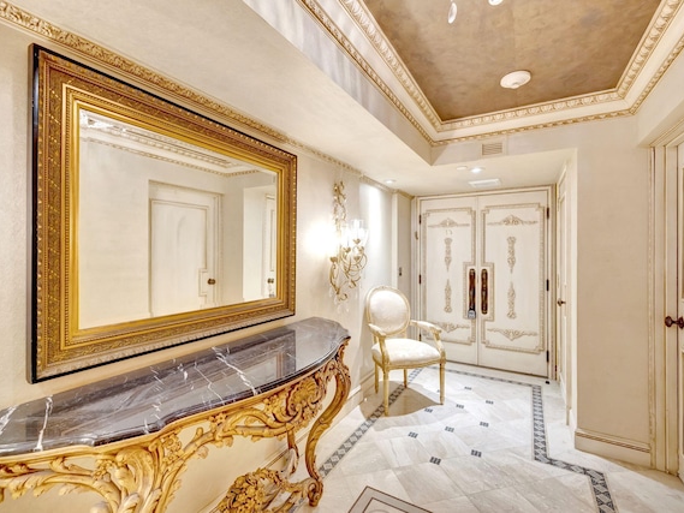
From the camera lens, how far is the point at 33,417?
37.6 inches

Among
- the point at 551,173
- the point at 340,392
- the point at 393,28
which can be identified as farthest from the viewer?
the point at 551,173

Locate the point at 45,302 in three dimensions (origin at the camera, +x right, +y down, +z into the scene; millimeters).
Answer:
(-980, 150, 1067)

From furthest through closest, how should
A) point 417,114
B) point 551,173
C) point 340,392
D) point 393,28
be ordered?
point 551,173 → point 417,114 → point 340,392 → point 393,28

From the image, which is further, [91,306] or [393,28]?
[393,28]

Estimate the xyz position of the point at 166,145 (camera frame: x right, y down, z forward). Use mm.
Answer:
(-808, -510, 1489)

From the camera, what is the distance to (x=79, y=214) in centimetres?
116

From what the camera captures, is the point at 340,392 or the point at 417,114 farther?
the point at 417,114

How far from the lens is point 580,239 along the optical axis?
7.64 ft

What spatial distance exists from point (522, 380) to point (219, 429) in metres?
3.58

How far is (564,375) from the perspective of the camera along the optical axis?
121 inches

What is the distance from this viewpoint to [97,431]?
0.89 metres

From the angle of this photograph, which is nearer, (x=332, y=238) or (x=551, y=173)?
(x=332, y=238)

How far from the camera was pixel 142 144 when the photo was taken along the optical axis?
4.55 ft

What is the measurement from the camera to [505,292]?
3.91 metres

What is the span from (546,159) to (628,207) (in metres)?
0.72

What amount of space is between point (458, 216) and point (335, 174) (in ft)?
6.90

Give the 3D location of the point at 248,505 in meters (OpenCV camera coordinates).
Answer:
(-0.45, 1.20, 1.56)

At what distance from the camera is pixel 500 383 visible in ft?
11.6

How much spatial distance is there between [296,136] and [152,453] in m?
1.85

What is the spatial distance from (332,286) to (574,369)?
1976 millimetres

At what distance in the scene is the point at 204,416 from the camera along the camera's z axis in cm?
109

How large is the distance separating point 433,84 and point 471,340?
123 inches
